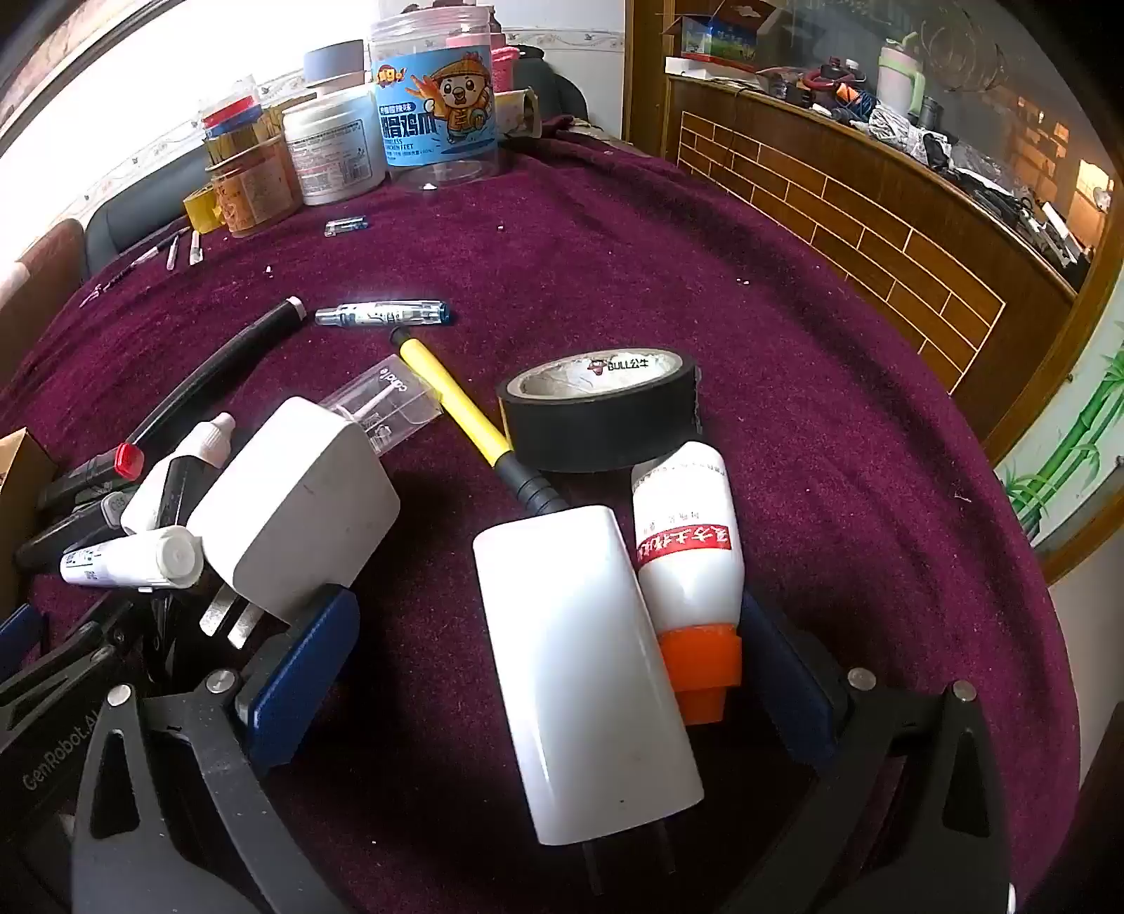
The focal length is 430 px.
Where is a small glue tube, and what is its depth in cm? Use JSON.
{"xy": [384, 314], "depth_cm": 17.9}
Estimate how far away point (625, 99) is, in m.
1.109
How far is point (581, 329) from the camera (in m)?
0.179
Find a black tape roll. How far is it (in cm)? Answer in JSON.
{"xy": [600, 407], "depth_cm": 10.0}
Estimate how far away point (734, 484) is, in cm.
13.2
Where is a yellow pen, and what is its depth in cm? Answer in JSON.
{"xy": [457, 407], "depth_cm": 14.1}
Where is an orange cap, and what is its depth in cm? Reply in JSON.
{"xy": [702, 661], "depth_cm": 8.0}
